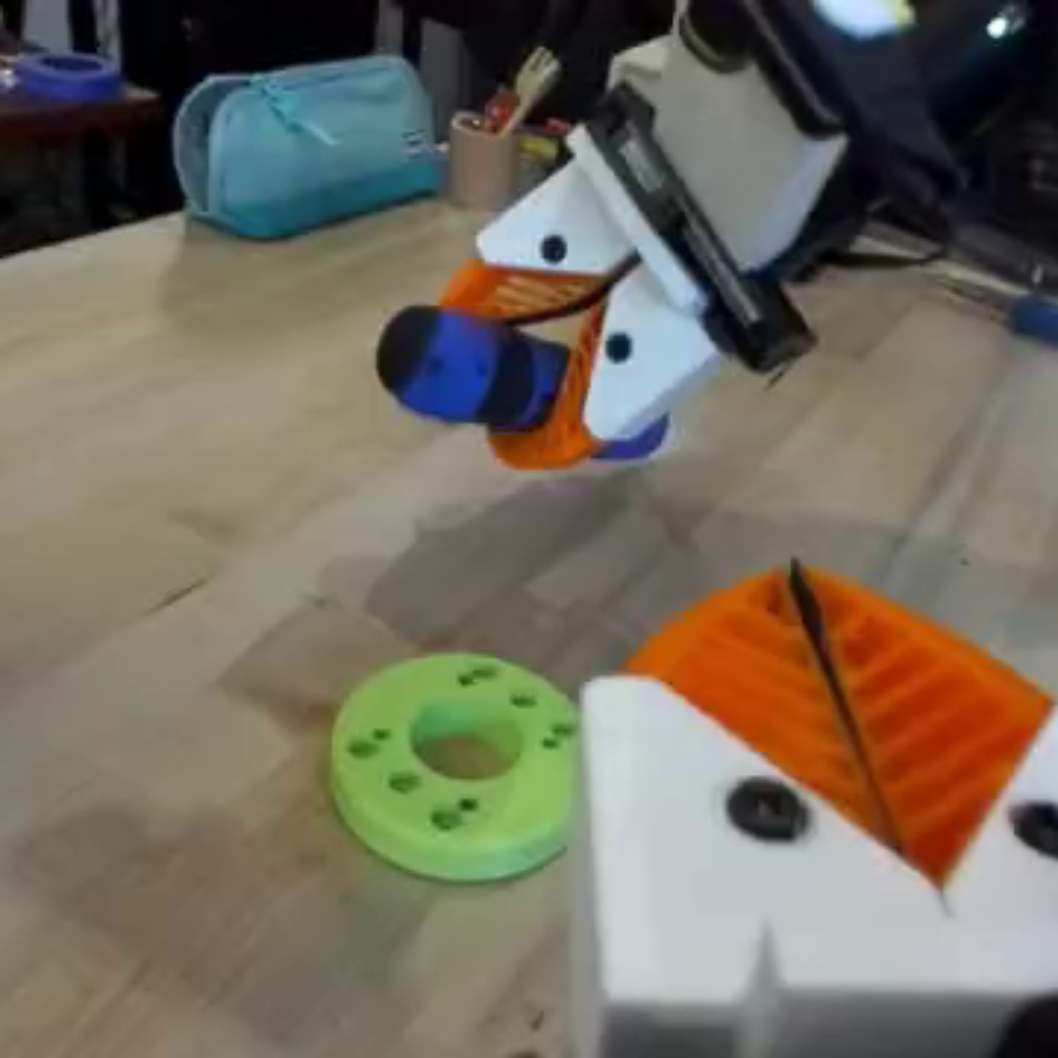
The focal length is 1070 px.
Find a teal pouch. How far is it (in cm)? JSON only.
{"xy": [312, 136], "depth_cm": 72.2}
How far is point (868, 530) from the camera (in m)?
0.534
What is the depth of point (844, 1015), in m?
0.089
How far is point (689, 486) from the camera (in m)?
0.544
